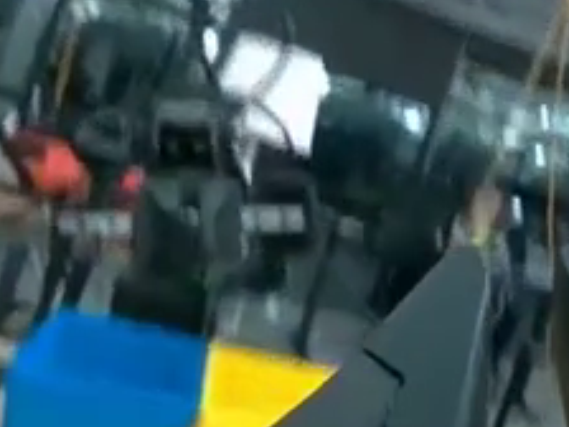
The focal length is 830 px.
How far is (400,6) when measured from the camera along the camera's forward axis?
10.744 feet

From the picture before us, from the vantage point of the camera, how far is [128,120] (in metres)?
0.626

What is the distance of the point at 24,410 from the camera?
527 mm

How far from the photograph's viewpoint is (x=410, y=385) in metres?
0.069

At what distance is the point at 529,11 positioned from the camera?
330.4cm

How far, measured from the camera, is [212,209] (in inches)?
23.15

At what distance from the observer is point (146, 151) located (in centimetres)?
61.0

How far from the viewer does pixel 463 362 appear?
7.3 centimetres
